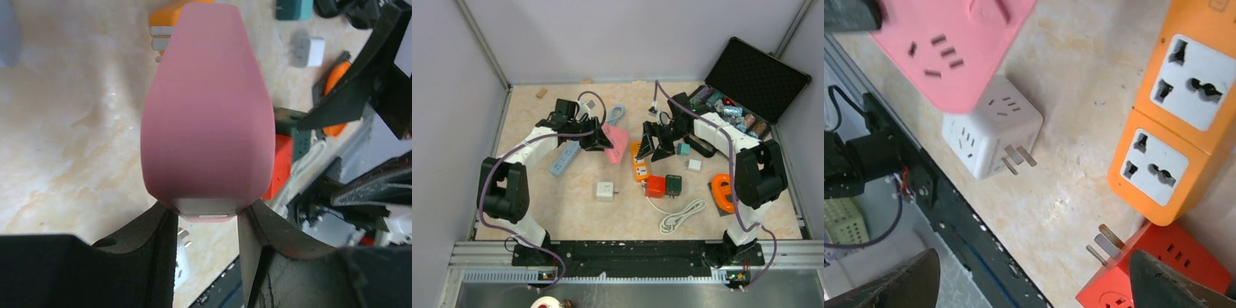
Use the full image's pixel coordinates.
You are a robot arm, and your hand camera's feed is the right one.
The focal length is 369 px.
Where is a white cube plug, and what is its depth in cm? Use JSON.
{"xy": [990, 127], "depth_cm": 26.5}
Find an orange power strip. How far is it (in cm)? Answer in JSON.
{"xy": [1194, 110], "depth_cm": 17.0}
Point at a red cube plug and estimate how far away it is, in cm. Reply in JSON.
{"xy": [1117, 304], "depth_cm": 21.3}
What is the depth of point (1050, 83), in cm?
27.3
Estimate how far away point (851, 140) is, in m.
0.489
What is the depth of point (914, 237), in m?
0.617
